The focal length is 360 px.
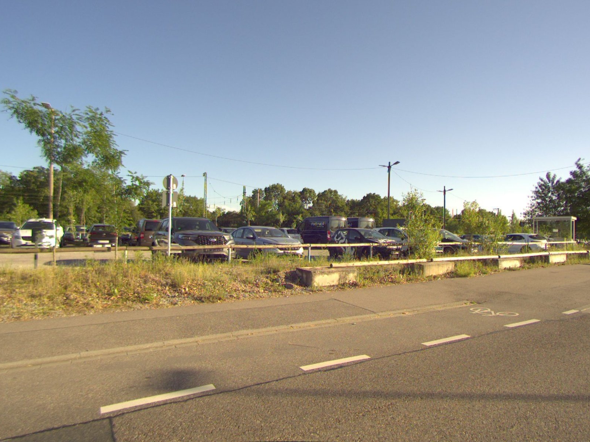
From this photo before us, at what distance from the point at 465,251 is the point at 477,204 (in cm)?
327

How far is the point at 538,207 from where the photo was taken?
28.4m

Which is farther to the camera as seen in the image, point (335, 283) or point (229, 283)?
point (335, 283)

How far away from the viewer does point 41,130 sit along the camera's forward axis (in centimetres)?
848

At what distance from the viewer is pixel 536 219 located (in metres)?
30.4

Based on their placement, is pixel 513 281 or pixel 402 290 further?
pixel 513 281

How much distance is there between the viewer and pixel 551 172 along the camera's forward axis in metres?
29.4

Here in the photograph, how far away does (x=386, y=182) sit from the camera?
126 ft

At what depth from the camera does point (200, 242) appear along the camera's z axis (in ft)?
35.4

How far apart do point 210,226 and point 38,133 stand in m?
5.46

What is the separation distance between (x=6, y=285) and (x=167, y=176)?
4485 mm

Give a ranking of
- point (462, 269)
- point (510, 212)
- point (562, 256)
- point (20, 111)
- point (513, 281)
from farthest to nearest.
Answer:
point (510, 212) > point (562, 256) > point (462, 269) > point (513, 281) > point (20, 111)

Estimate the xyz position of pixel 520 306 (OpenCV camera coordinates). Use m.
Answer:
(4.67, 1.71, 7.60)

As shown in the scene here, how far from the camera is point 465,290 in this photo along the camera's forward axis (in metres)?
9.23

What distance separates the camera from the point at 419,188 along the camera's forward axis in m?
16.0

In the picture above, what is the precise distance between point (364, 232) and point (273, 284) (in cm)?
886

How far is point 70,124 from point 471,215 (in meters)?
16.7

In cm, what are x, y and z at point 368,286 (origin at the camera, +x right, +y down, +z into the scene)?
(188, 162, 928)

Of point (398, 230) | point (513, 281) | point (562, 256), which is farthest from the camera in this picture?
point (562, 256)

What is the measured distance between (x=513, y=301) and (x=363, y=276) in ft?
12.0

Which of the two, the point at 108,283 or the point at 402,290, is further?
the point at 402,290

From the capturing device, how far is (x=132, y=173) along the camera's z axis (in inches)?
348

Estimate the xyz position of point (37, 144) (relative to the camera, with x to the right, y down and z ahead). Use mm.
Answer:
(-6036, -1724, 8433)
